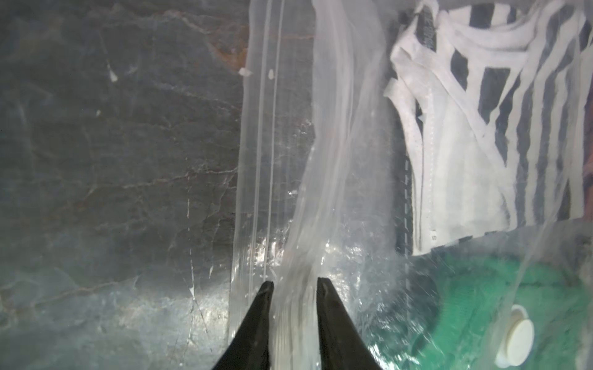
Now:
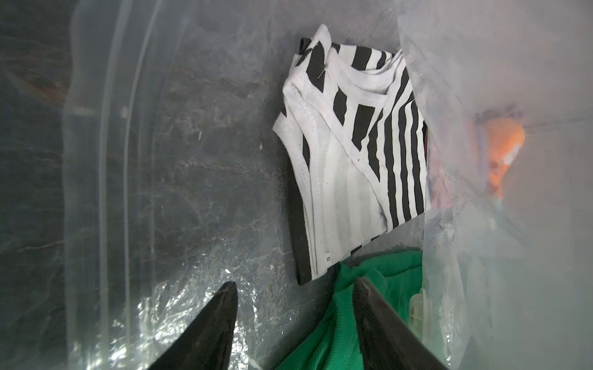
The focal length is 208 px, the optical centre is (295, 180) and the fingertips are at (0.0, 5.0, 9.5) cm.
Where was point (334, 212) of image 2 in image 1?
[445, 190]
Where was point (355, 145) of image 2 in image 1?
[482, 116]
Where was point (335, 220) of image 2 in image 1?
[445, 199]
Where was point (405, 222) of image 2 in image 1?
[538, 225]
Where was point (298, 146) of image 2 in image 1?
[411, 111]
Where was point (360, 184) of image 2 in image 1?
[480, 166]
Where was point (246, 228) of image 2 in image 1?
[353, 191]
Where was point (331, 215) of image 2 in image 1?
[442, 192]
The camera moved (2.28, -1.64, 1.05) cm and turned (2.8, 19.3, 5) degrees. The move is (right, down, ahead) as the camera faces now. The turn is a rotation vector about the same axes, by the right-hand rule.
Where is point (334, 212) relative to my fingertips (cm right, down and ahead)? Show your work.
Same point in image 1: (445, 190)
Lens distortion: small
With the camera's turn undone = (445, 190) rotated by (-2.8, -19.3, -5) degrees = (357, 190)
Parallax in x = 357 − 334 = 23 px
Pixels from centre = 357 − 295 = 62 px
Depth = (focal length × move right − pixels from centre × move ahead) / parallax = (208 × 2.28 − 62 × 1.05) / 23 = (474.24 − 65.1) / 23 = 409.14 / 23 = 17.8 cm
Right of the camera ≈ 3.4 cm
Down from the camera ≈ 2.6 cm
From the fingertips = (right, down, depth) − fingertips = (3.4, 2.6, 17.8) − (0.0, 5.0, 9.5) = (3.4, -2.4, 8.3) cm
Would closing now pinch that exact spot? no
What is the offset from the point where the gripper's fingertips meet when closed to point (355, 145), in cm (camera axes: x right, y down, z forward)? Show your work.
Same point in image 1: (482, 116)
Lens distortion: small
With the camera's turn undone = (482, 116) rotated by (-2.8, -19.3, -5) degrees = (376, 128)
Parallax in x = 376 − 355 = 21 px
Pixels from centre = 376 − 295 = 81 px
Depth = (focal length × move right − pixels from centre × move ahead) / parallax = (208 × 2.28 − 81 × 1.05) / 21 = (474.24 − 85.05) / 21 = 389.19 / 21 = 18.5 cm
Right of the camera = (x − centre x) × depth / focal length = (355 − 295) × 18.5 / 208 = 5.3 cm
Down from the camera = (y − centre y) × depth / focal length = (145 − 180) × 18.5 / 208 = -3.1 cm
From the fingertips = (right, down, depth) − fingertips = (5.3, -3.1, 18.5) − (0.0, 5.0, 9.5) = (5.3, -8.1, 9.0) cm
Would closing now pinch that exact spot? no
